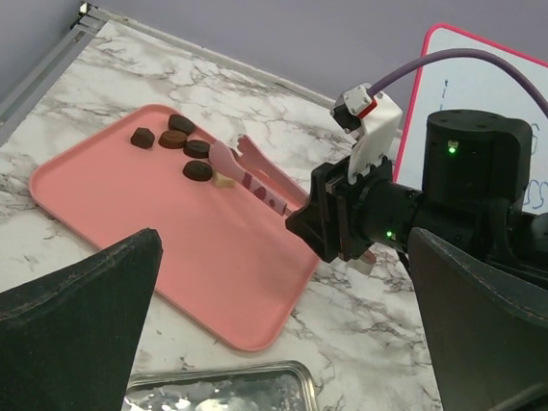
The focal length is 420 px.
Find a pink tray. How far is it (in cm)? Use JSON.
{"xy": [111, 187], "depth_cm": 46.9}
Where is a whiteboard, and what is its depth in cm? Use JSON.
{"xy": [459, 83], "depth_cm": 57.5}
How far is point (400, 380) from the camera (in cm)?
47.0
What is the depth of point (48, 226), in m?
0.41
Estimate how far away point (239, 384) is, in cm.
39.3
